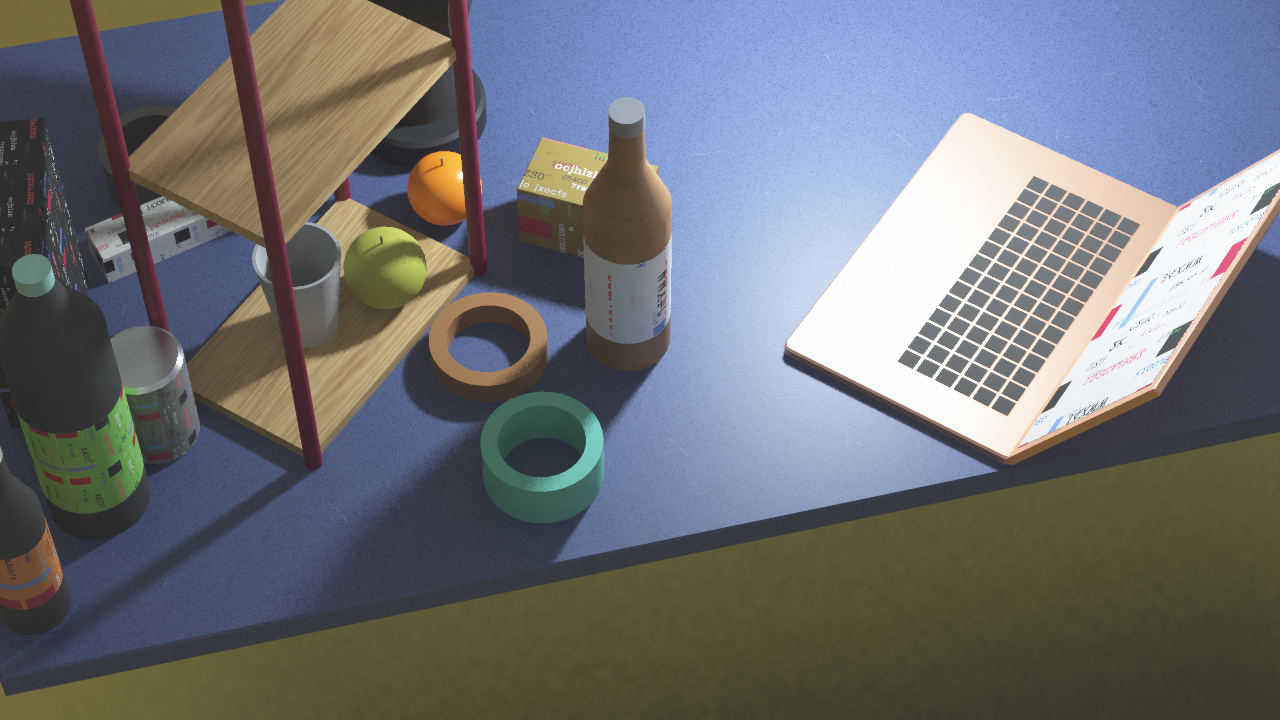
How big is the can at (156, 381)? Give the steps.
Real size: about 12.3 cm
Edges: (141, 326), (177, 457)
Size in the image = sqrt((177 - 141)^2 + (457 - 326)^2) = 136 px
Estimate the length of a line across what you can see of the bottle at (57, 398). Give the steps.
Real size: about 8.6 cm
Edges: (16, 410), (121, 381)
Size in the image = sqrt((121 - 16)^2 + (410 - 381)^2) = 109 px
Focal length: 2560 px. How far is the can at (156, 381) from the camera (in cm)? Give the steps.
Depth = focal length * real size / size in the image = 2560 * 12.3 / 136 = 231.5 cm
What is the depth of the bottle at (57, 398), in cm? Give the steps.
Depth = focal length * real size / size in the image = 2560 * 8.6 / 109 = 202.0 cm
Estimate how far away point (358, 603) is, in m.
2.155
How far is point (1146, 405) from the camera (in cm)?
228.0
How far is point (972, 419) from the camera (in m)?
2.256
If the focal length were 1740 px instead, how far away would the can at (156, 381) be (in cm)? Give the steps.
Depth = focal length * real size / size in the image = 1740 * 12.3 / 136 = 157.4 cm
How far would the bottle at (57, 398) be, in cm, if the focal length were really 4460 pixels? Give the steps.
Depth = focal length * real size / size in the image = 4460 * 8.6 / 109 = 351.9 cm
